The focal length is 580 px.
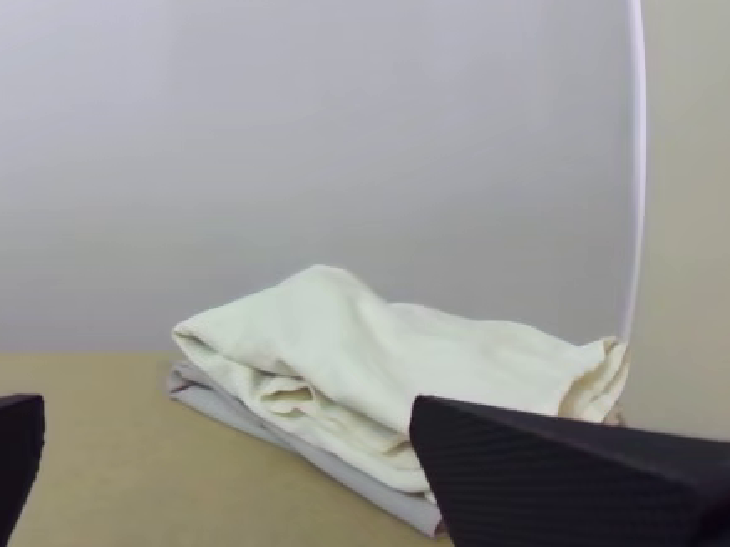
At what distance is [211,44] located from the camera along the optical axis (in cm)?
57.0

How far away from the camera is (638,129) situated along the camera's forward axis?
709 mm

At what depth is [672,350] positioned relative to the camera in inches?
27.50

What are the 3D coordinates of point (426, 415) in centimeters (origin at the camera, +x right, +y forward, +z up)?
(1.2, 10.4, -2.6)

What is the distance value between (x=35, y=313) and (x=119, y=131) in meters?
0.237

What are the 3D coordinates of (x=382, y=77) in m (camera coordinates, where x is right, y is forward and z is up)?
(0.026, 0.622, 0.218)

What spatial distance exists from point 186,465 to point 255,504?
6.4 cm

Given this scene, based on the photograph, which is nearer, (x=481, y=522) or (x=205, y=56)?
(x=481, y=522)

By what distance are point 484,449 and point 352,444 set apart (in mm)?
256

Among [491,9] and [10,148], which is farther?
[491,9]

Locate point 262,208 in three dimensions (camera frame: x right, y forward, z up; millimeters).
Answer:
(-113, 624, 72)

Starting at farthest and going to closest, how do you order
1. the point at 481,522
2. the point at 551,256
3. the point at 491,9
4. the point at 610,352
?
1. the point at 551,256
2. the point at 491,9
3. the point at 610,352
4. the point at 481,522

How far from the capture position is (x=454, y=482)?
0.304ft

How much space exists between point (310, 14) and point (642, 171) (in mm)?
482

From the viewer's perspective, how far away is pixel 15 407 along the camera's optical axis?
78mm

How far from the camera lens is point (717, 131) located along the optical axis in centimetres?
59.1

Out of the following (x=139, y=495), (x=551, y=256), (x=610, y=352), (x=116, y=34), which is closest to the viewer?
(x=139, y=495)

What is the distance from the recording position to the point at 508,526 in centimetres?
7.7

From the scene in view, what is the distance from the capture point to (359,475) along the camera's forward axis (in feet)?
1.064

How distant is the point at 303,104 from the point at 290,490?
0.423 meters

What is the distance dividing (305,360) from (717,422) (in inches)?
22.41

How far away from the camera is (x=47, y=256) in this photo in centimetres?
58.0
